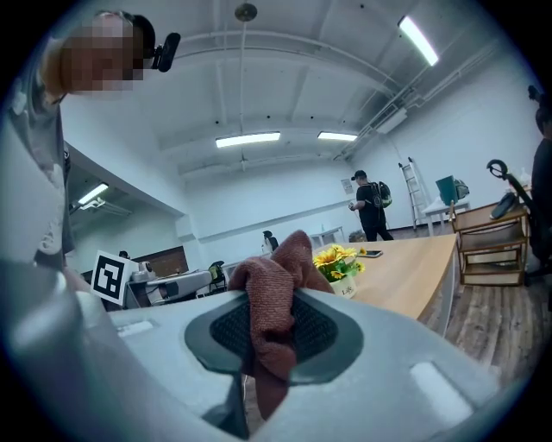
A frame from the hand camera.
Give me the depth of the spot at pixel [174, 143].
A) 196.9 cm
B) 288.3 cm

A)

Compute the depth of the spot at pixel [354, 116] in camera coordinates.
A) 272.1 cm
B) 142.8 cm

A)

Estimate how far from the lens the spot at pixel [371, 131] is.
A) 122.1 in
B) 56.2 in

A)

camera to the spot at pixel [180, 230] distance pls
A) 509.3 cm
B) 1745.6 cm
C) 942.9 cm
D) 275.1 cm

D)

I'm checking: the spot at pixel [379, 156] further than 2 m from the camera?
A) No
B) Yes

B)

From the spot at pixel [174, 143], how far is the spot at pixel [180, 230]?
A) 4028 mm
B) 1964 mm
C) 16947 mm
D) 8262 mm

B)

